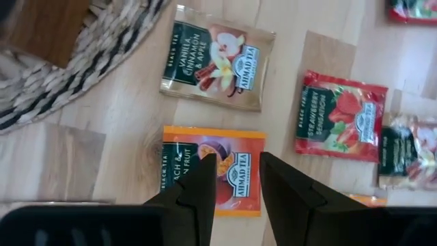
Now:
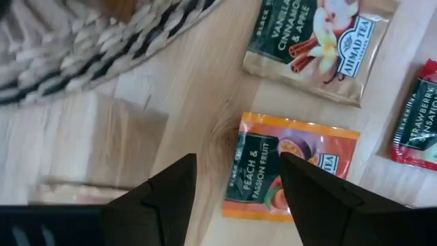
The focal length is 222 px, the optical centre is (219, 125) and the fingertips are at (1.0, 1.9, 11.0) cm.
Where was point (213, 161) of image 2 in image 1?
[146, 168]
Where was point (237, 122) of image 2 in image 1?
[161, 135]
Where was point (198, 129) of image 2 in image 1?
[131, 144]
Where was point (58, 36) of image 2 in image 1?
[11, 83]
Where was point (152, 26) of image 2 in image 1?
[86, 68]
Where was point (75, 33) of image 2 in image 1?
[25, 79]
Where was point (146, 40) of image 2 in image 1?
[82, 79]
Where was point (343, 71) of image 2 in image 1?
[240, 86]
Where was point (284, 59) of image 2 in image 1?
[192, 82]
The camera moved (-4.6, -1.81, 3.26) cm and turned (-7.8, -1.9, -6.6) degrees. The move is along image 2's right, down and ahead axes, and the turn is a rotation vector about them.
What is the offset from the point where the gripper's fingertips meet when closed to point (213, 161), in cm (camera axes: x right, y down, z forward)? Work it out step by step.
In image 1: (146, 168)
Lens distortion: small
Without the rotation = (146, 168) rotated by (7.8, 1.9, 6.6) degrees = (152, 129)
Shift in x = 152 - 213 = -61 px
Pixels from centre = 152 - 219 = -67 px
Depth = (focal length * move right - pixels from centre * move ahead) / shift = (222 * (-4.6) - (-67) * 3.26) / (-61) = (-1021.2 - (-218.42)) / (-61) = -802.78 / (-61) = 13.2 cm
Right of the camera = (x - centre x) * depth / focal length = (213 - 219) * 13.2 / 222 = -0.4 cm
Down from the camera = (y - centre y) * depth / focal length = (161 - 125) * 13.2 / 222 = 2.1 cm
Offset = (right, down, depth) - fingertips = (-0.4, 2.1, 13.2) - (1.0, 1.9, 11.0) = (-1.4, 0.2, 2.2) cm
Is that point where the fingertips would close? no
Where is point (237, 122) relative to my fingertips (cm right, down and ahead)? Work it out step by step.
In image 1: (161, 135)
Lens distortion: small
Without the rotation = (161, 135) rotated by (7.8, 1.9, 6.6) degrees = (169, 99)
Shift in x = 169 - 237 = -68 px
Pixels from centre = 169 - 219 = -50 px
Depth = (focal length * move right - pixels from centre * move ahead) / shift = (222 * (-4.6) - (-50) * 3.26) / (-68) = (-1021.2 - (-163)) / (-68) = -858.2 / (-68) = 12.6 cm
Right of the camera = (x - centre x) * depth / focal length = (237 - 219) * 12.6 / 222 = 1.0 cm
Down from the camera = (y - centre y) * depth / focal length = (122 - 125) * 12.6 / 222 = -0.2 cm
Offset = (right, down, depth) - fingertips = (1.0, -0.2, 12.6) - (1.0, 1.9, 11.0) = (0.0, -2.1, 1.6) cm
Is that point where the fingertips would close? no
